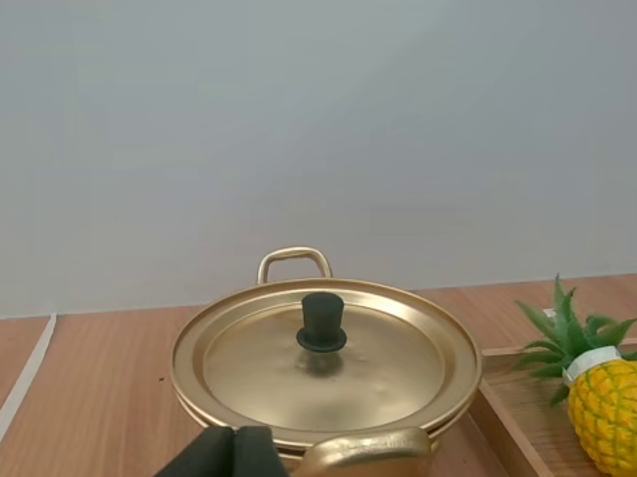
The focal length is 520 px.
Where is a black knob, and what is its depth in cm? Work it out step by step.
Pixel: (320, 336)
Edge pixels: (321, 293), (321, 352)
Size in pixels = 352 − 293 = 59 px
True size ≈ 3.2 cm
Depth = focal length × true size ÷ size in pixels = 520 × 3.2 ÷ 59 = 28.2 cm
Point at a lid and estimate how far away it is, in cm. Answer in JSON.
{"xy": [361, 356], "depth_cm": 27.8}
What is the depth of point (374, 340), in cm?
29.6
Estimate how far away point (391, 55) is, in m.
0.409
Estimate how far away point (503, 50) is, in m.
0.417
